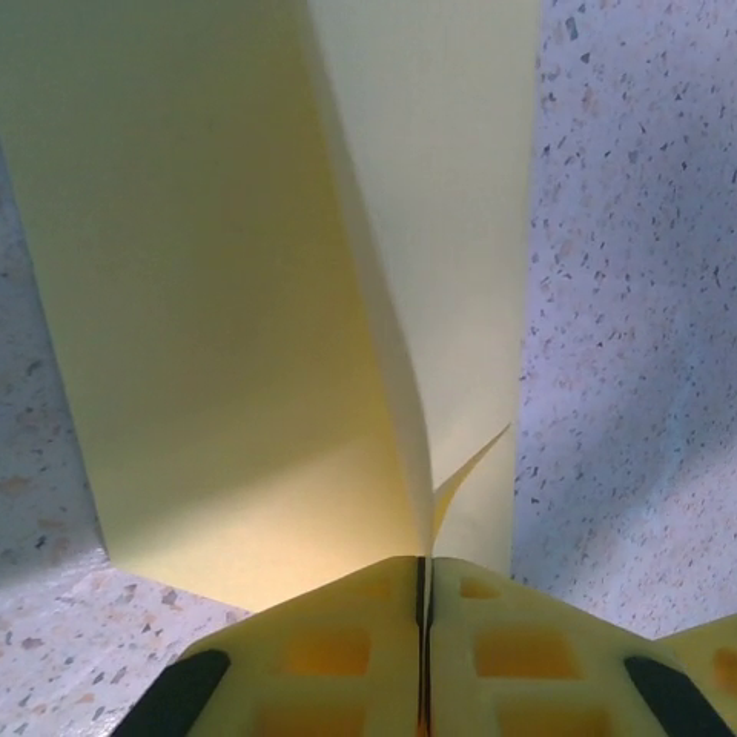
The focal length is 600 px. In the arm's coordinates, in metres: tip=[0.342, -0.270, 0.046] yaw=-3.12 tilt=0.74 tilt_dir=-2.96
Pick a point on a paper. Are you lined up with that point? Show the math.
Paper: pixel (234, 307)
Spot straight below the gripper: (311, 498)
Gap right in the picture ≈ -0.011 m
Gap up in the picture ≈ 0.040 m
Picture right, in the arm's axes = (cos(yaw), sin(yaw)) = (cos(-3.12), sin(-3.12)) = (-1.000, -0.022)
Picture up, in the arm's axes = (-sin(yaw), cos(yaw)) = (0.022, -1.000)
Move = gap right · picture right + gap up · picture up = -0.011 · (-1.000, -0.022) + 0.040 · (0.022, -1.000) = (0.012, -0.040) m
Target = tip + move = (0.342, -0.270) + (0.012, -0.040) = (0.354, -0.310) m
Distance to move = √(0.012² + (-0.040)²) = 0.042 m
Lined up (within 0.02 m)? 0.042 ≥ 0.02, so no
